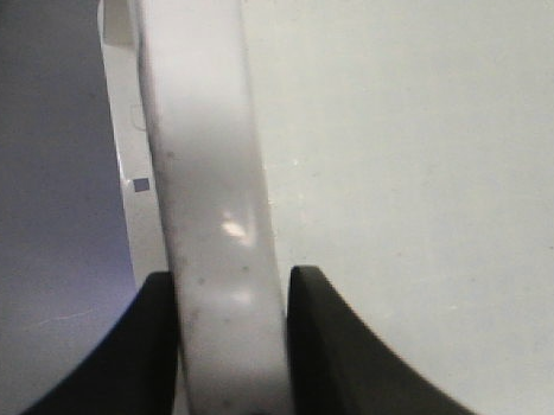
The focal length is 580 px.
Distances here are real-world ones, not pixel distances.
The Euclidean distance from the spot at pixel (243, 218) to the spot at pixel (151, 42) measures one inch.
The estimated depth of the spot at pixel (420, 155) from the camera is fourteen inches.
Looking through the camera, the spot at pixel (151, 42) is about three inches away.
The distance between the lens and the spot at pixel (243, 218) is three inches.
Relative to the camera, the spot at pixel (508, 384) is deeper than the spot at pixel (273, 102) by two inches.
